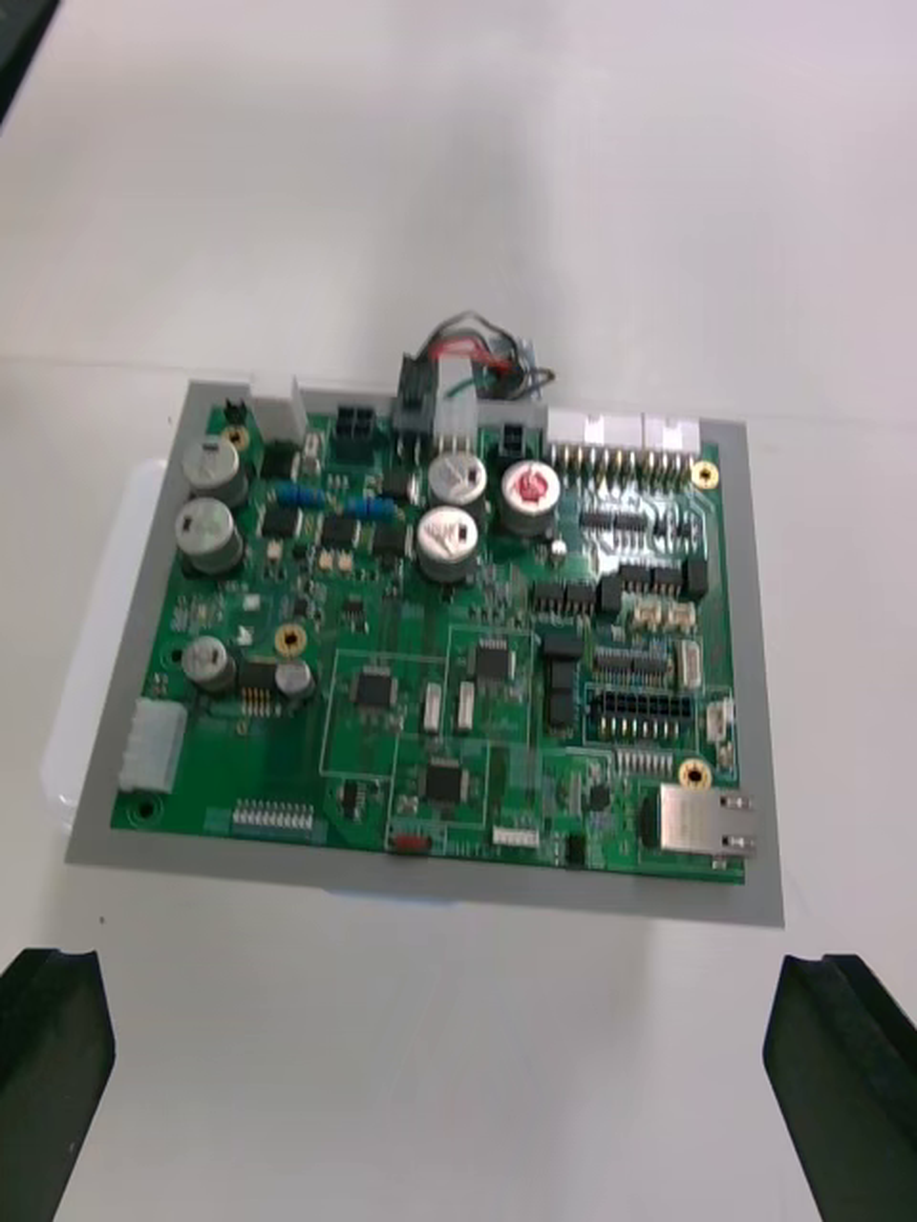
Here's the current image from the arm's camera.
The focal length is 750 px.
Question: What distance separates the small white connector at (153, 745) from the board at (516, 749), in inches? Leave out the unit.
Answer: 3.9

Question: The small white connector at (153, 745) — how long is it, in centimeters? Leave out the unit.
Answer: 2.4

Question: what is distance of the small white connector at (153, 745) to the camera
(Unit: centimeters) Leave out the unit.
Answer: 20.3

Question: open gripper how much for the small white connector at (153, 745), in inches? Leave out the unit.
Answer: 0.5

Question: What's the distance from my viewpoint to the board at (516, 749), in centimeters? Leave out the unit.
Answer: 21.2

